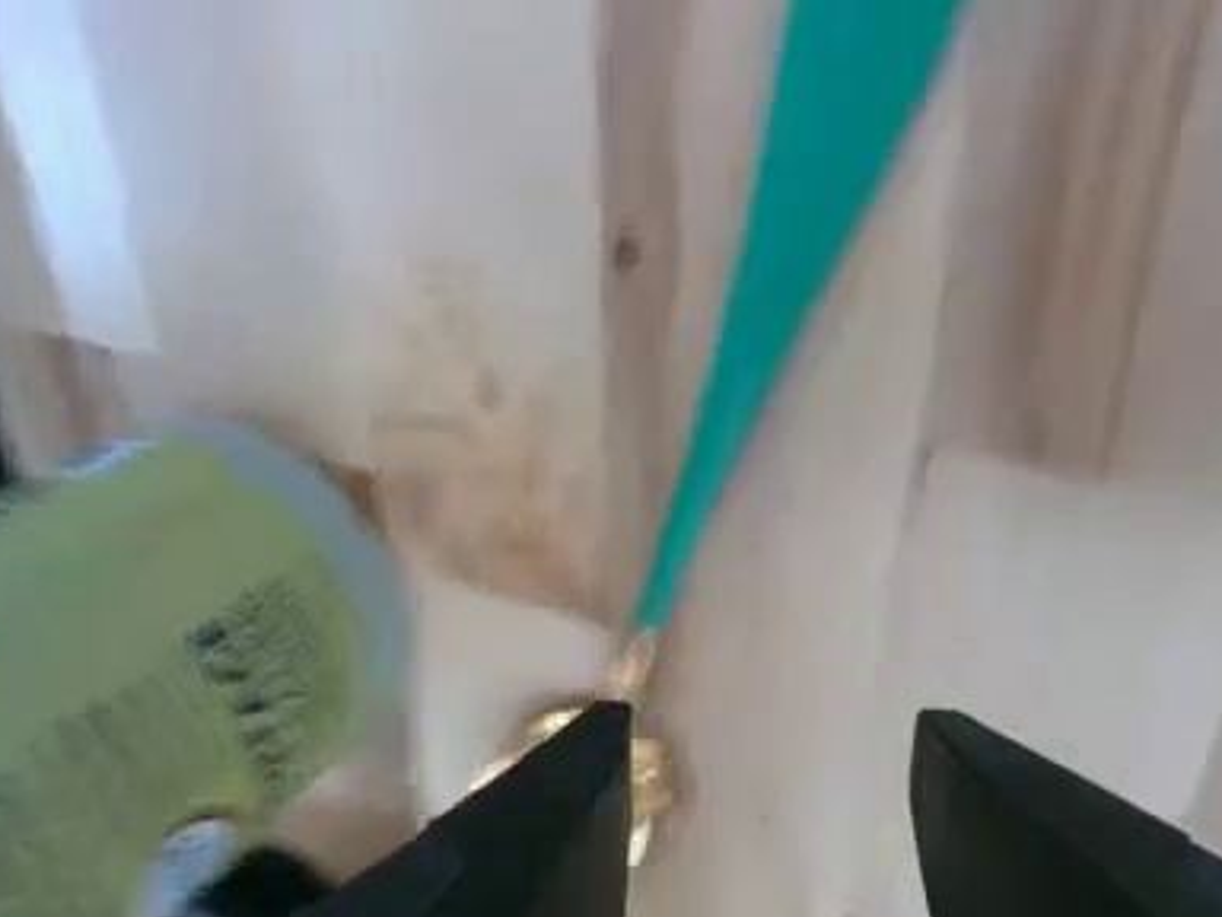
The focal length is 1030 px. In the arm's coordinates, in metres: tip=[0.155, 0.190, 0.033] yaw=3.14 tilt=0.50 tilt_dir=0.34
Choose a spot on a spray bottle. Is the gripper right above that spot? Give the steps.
Spray bottle: pixel (7, 717)
Where the gripper would land: (883, 606)
Error right in the picture ≈ -0.078 m
Error up in the picture ≈ 0.003 m
Picture right, in the arm's axes = (cos(yaw), sin(yaw)) = (cos(3.14), sin(3.14)) = (-1.000, 0.002)
Picture up, in the arm's axes = (-sin(yaw), cos(yaw)) = (-0.002, -1.000)
Move = error right × picture right + error up × picture up = -0.078 × (-1.000, 0.002) + 0.003 × (-0.002, -1.000) = (0.078, -0.003) m
Target = tip + move = (0.155, 0.190) + (0.078, -0.003) = (0.233, 0.187) m
Distance to move = √(0.078² + (-0.003)²) = 0.078 m
Lined up (within 0.02 m)? 0.078 ≥ 0.02, so no
